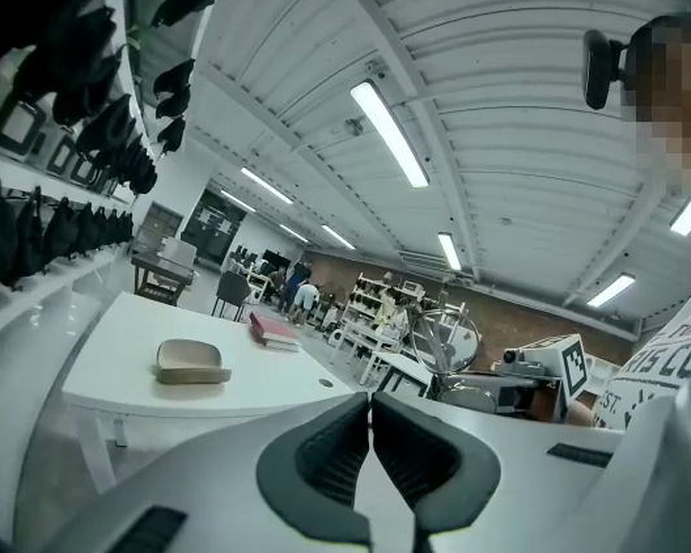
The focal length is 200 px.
i need the depth for the point at [509, 229]
I need it in m.
2.24
In this image, which is closer: the point at [382, 195] or the point at [330, 216]?
point at [382, 195]
Which of these two is further from the camera: the point at [526, 202], the point at [418, 201]?
point at [418, 201]
What depth does the camera see the point at [321, 223] at in m?
4.90
For this image, determine the depth of the point at [424, 150]. I need it in m.
1.89
